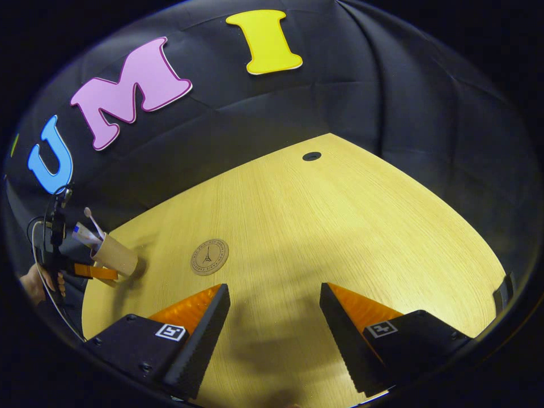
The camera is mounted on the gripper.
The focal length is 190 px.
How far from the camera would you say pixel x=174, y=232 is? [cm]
Roughly 41.6cm.

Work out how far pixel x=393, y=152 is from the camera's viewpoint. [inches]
About 21.4in from the camera.

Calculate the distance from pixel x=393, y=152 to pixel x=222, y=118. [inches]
Roughly 23.6in.

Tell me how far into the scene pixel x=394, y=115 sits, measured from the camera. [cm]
The camera is 45.4cm from pixel x=394, y=115.

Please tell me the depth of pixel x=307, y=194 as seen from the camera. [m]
About 0.354m.

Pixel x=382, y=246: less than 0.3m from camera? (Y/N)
Y.

